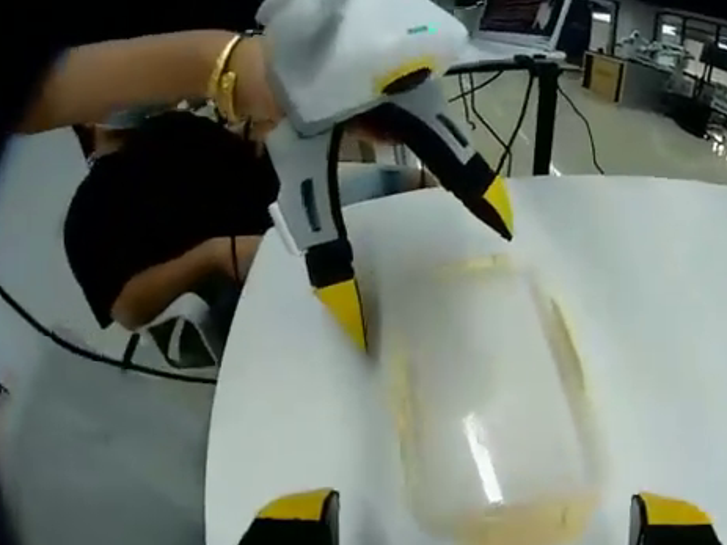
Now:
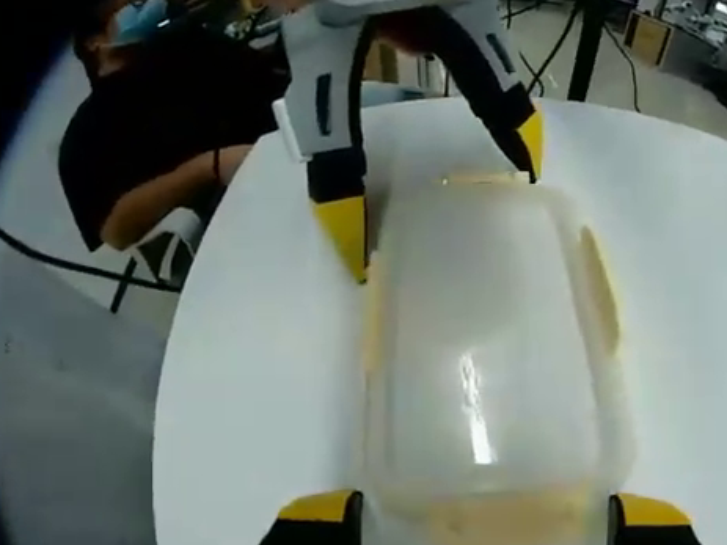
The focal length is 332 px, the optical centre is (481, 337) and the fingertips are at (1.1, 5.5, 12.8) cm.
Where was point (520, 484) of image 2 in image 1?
[523, 501]
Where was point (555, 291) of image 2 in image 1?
[534, 345]
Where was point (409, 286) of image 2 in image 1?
[414, 352]
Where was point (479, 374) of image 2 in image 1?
[482, 418]
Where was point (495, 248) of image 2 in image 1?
[478, 311]
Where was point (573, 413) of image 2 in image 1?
[559, 441]
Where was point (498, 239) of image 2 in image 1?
[480, 303]
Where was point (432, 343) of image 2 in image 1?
[441, 397]
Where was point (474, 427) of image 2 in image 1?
[485, 461]
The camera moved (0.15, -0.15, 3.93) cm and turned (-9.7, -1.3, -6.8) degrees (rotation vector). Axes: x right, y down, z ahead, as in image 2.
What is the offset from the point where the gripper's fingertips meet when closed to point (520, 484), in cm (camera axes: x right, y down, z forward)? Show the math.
Match in image 1: (523, 501)
Lens distortion: too large to triangulate
Depth by eye ≈ 12.6 cm
Right of the camera ≈ 1.6 cm
Down from the camera ≈ 6.0 cm
Offset = (right, down, depth) - fingertips = (1.6, 6.0, 12.6) - (1.1, 5.5, 12.8) = (0.5, 0.5, -0.2) cm
Between the fingers? yes
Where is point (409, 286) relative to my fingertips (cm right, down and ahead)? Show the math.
Match in image 1: (414, 352)
Lens distortion: too large to triangulate
Depth by eye ≈ 16.4 cm
Right of the camera ≈ -3.7 cm
Down from the camera ≈ -2.6 cm
Offset = (right, down, depth) - fingertips = (-3.7, -2.6, 16.4) - (1.1, 5.5, 12.8) = (-4.8, -8.1, 3.6) cm
Between the fingers? no
